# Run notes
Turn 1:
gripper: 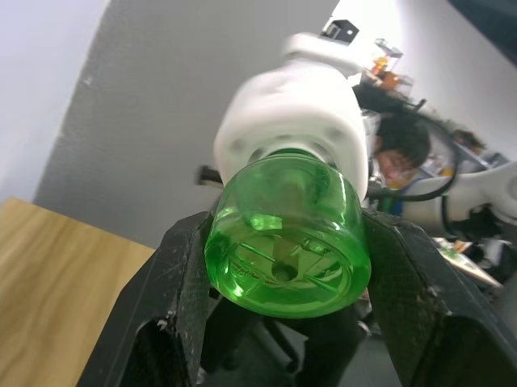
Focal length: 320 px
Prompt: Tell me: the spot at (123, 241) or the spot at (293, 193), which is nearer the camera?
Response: the spot at (293, 193)

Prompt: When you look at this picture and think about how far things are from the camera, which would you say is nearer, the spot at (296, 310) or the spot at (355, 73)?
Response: the spot at (296, 310)

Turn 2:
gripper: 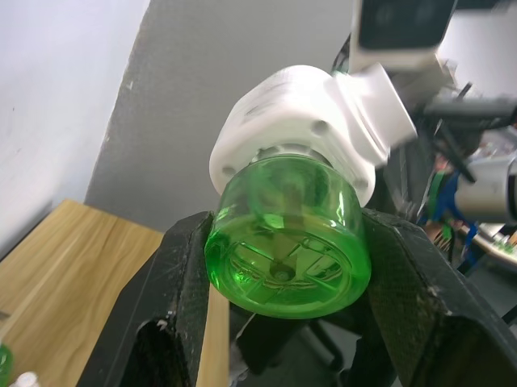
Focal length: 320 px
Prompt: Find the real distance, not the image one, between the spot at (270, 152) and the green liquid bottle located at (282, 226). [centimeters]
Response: approximately 3.4cm

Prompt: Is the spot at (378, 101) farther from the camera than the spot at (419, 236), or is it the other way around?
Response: the spot at (378, 101)

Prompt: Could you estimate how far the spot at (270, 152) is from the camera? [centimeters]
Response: approximately 10.4cm

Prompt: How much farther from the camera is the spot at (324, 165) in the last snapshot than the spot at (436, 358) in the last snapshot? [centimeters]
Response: approximately 3.3cm

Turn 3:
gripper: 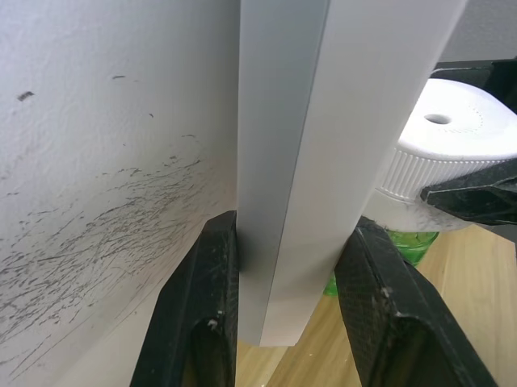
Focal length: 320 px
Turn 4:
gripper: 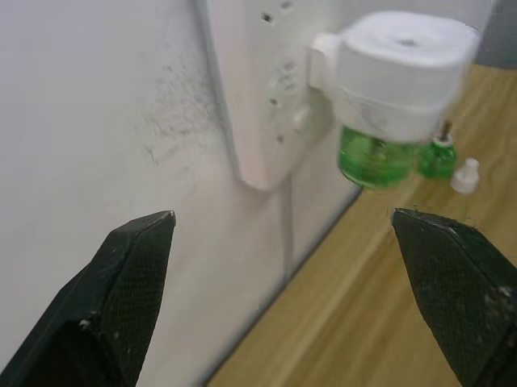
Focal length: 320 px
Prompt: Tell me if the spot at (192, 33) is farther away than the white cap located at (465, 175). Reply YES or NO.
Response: NO

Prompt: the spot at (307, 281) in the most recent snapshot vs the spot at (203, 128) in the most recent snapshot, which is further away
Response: the spot at (307, 281) in the most recent snapshot

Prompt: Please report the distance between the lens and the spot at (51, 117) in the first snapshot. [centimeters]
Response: approximately 57.7cm

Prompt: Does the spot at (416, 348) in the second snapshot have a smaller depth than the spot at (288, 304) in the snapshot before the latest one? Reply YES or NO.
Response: YES

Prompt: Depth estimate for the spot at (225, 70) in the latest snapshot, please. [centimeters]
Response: approximately 14.8cm

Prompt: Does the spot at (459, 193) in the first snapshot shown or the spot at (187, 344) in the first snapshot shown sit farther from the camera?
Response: the spot at (459, 193) in the first snapshot shown

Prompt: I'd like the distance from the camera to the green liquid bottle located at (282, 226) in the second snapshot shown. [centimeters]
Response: approximately 7.7cm

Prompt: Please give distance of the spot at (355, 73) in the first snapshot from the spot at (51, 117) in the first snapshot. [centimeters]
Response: approximately 60.8cm

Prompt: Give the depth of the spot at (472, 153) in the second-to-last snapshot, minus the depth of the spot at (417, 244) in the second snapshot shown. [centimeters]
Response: 3.4cm

